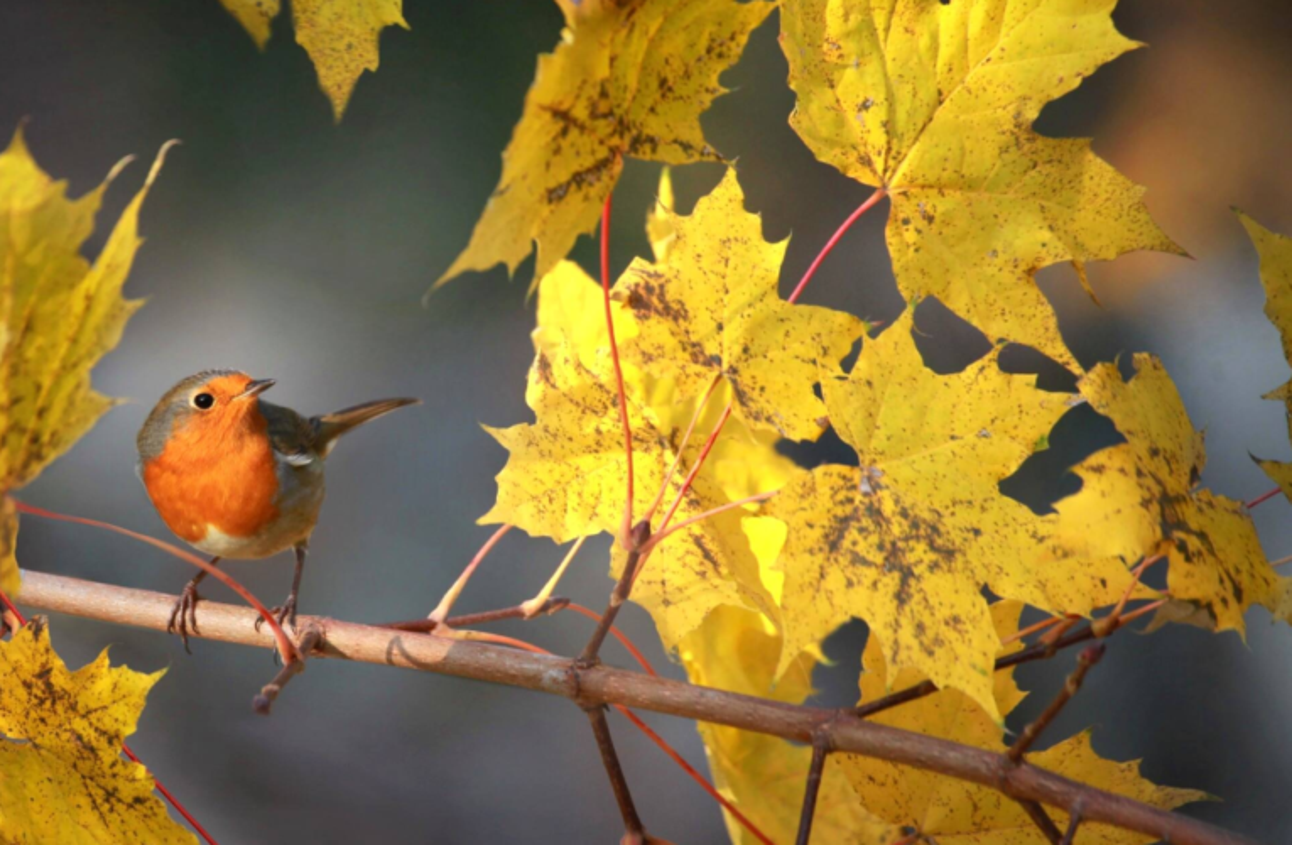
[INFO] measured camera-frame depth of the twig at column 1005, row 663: 457 mm
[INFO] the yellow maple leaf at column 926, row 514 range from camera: 455 mm
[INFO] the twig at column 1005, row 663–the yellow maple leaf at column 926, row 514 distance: 49 mm
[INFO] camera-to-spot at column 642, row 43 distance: 426 mm
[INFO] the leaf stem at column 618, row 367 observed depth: 473 mm
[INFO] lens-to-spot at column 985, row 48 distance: 487 mm
